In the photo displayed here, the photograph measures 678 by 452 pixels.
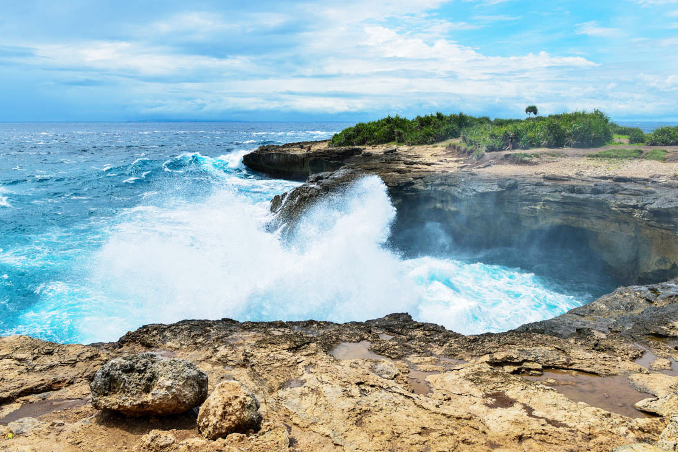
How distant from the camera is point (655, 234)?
11.1 m

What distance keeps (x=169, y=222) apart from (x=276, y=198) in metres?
4.70

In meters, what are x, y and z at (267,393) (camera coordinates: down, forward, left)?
(1.77, 4.29, 0.76)

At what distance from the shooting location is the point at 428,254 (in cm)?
1553

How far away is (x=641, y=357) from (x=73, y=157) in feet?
153

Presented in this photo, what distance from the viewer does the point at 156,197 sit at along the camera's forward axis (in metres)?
22.8

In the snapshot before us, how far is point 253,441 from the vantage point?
3.43 m

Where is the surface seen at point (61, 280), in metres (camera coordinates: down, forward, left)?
(1.54, 11.23, 7.78)

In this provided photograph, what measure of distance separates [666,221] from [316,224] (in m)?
10.3

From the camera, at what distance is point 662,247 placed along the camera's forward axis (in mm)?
11068

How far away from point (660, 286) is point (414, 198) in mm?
8985

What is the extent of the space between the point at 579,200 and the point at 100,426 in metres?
13.2

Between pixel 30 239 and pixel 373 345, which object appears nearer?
pixel 373 345

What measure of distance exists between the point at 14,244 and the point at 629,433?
57.7 ft

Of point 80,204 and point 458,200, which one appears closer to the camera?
point 458,200

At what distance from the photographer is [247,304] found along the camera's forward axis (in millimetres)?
9364

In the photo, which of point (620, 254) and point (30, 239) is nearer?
point (620, 254)

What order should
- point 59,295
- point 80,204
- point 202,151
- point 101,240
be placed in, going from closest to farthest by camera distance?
point 59,295 < point 101,240 < point 80,204 < point 202,151

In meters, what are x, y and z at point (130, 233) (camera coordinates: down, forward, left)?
(0.29, 15.36, 7.98)

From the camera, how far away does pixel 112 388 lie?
3760mm

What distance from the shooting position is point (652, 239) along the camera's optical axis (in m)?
11.3

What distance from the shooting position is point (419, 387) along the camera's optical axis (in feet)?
15.1

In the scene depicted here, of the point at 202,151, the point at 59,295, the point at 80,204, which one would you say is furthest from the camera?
the point at 202,151
